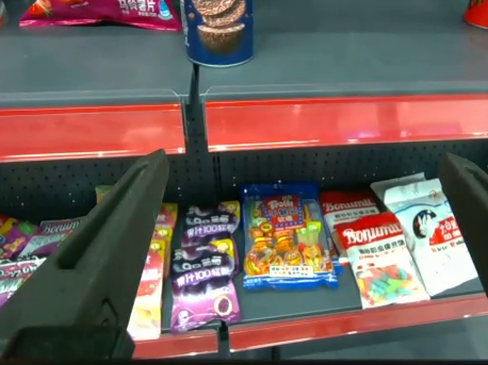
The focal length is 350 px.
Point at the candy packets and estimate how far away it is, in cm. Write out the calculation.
Position in the image: (280, 237)
Edge pixels: (244, 237), (328, 235)
Size in pixels = sqrt((328 - 244)^2 + (237 - 235)^2) = 84 px
Physical size: about 15.9 cm
Depth = focal length * physical size / size in pixels = 350 * 15.9 / 84 = 66.2 cm
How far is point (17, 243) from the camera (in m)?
0.66
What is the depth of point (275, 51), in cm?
35.1
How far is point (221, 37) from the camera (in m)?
0.30
